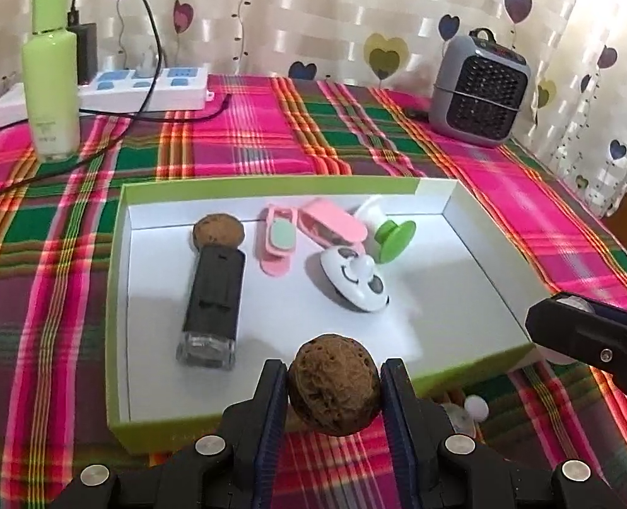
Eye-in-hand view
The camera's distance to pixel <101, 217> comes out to 23.3 centimeters.
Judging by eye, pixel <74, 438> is 13.4 centimeters from the camera.
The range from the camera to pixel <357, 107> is 46.0 centimeters.
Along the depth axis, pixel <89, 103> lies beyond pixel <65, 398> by 18.7 centimeters.
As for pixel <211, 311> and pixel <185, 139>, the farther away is pixel <185, 139>.
